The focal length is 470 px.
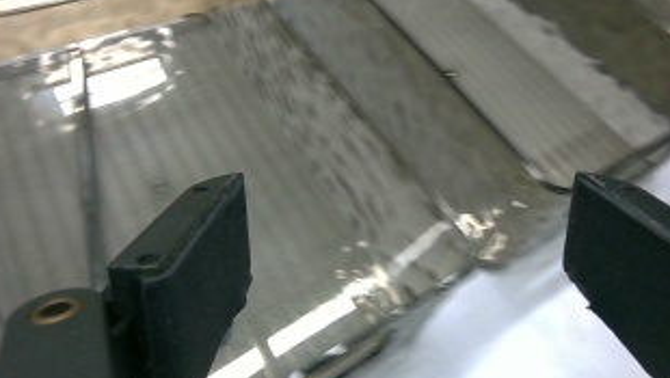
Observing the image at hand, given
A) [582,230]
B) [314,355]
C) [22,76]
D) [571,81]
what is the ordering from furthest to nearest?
[571,81] → [22,76] → [314,355] → [582,230]

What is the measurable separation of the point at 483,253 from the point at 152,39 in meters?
0.24

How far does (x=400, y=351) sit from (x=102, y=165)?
0.17 m

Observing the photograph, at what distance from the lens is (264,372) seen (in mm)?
199

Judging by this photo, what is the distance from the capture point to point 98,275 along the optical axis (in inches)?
8.49

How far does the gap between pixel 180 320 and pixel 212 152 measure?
7.78 inches

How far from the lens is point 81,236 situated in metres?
0.23

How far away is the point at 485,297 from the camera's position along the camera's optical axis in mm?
227

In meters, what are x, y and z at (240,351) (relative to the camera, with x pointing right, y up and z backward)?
(-0.039, -0.068, -0.203)

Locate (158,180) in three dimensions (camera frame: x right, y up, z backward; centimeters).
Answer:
(-8.9, 0.5, -24.7)

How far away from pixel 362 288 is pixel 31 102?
8.20 inches

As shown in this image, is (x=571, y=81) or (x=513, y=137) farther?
(x=571, y=81)

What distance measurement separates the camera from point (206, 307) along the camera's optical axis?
0.08 m

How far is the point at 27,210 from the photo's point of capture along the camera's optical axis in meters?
0.23

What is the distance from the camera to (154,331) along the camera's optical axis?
0.221 feet

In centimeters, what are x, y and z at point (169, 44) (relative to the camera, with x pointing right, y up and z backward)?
(-10.5, 9.3, -30.3)

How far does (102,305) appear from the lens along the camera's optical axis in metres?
0.07

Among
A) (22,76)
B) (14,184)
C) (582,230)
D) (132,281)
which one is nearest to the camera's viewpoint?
(132,281)

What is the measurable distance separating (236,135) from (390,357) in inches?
5.66

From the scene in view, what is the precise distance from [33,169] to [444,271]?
0.680ft

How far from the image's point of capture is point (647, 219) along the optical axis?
74mm

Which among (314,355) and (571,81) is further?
(571,81)
